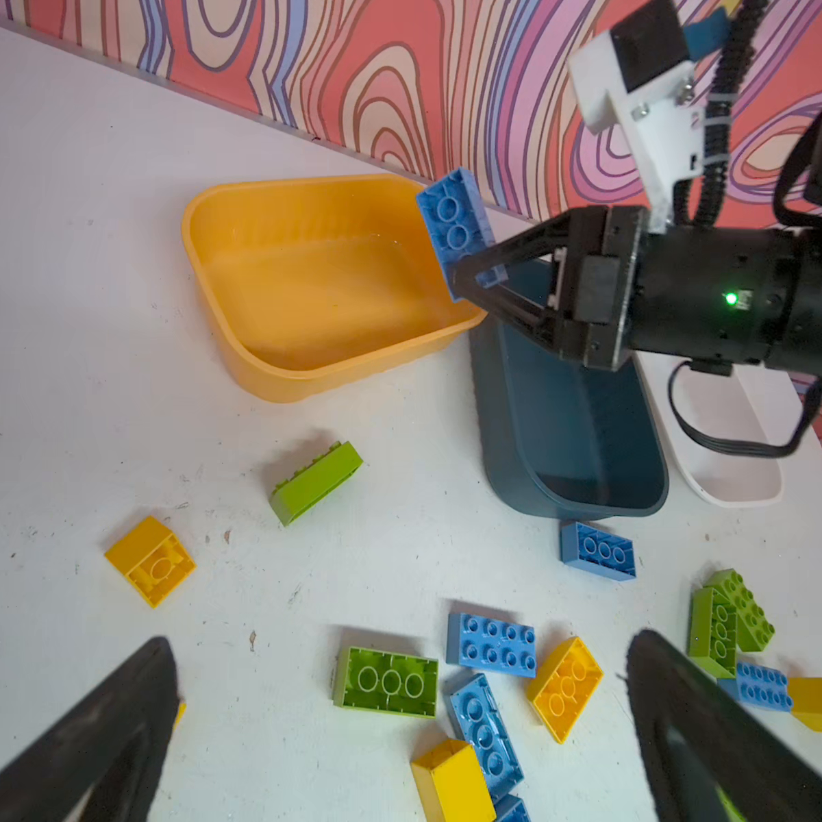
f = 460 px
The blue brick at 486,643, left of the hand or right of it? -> Right.
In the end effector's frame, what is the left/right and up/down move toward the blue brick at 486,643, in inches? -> The gripper should go 2.6 in to the right and 8.1 in down.
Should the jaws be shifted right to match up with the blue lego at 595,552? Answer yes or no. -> Yes
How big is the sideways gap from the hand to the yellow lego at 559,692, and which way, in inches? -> About 4.8 in to the right.
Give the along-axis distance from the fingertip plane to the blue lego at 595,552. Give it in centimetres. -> Something like 24.2 cm.
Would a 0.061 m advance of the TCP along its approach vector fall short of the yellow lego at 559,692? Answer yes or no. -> Yes
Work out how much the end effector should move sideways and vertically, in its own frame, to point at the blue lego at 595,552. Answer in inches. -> Aligning the claw with the blue lego at 595,552 in the gripper's own frame takes 7.0 in to the right and 7.9 in down.
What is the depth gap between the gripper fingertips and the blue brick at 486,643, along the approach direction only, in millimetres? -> Around 162 mm to go.
